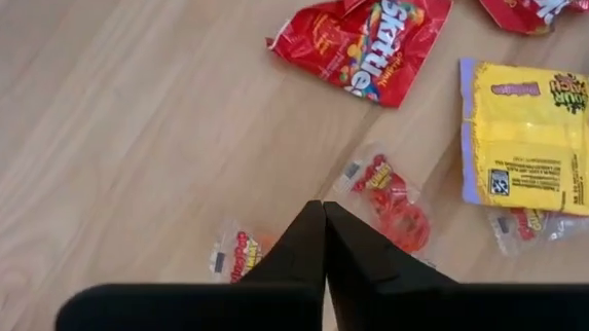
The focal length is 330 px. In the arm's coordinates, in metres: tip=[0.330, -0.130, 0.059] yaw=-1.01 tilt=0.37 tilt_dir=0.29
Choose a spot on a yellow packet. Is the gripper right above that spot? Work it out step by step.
Yellow packet: pixel (529, 137)
Going straight down, the gripper lands at: (296, 195)
Gap right in the image ≈ 0.123 m
Gap up in the image ≈ 0.032 m
Image right, in the arm's axes = (cos(yaw), sin(yaw)) = (cos(-1.01), sin(-1.01)) = (0.532, -0.847)
Image up, in the arm's axes = (-sin(yaw), cos(yaw)) = (0.847, 0.532)
Move = gap right · image right + gap up · image up = 0.123 · (0.532, -0.847) + 0.032 · (0.847, 0.532) = (0.093, -0.087) m
Target = tip + move = (0.330, -0.130) + (0.093, -0.087) = (0.423, -0.217) m
Length of the move = √(0.093² + (-0.087)²) = 0.127 m
Lined up (within 0.02 m)? 0.127 ≥ 0.02, so no
